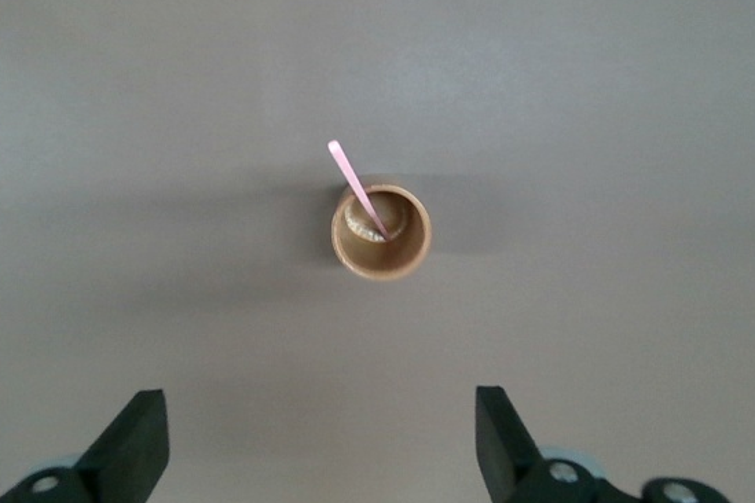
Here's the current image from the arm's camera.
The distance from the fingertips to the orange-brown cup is 346 mm.
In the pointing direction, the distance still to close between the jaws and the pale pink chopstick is 318 mm.
